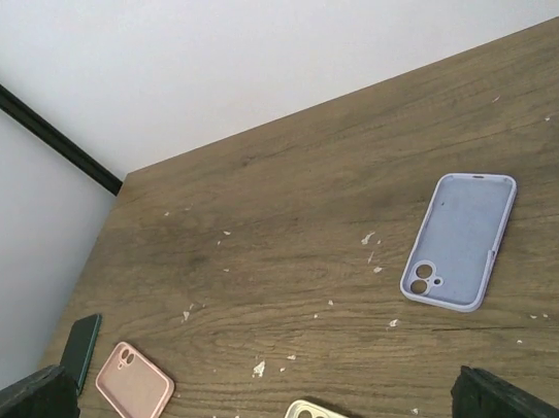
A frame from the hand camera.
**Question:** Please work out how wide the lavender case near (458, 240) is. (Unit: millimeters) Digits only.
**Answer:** 80

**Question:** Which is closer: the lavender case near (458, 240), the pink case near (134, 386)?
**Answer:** lavender case

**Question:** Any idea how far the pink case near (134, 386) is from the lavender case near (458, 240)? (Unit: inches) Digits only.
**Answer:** 17.9

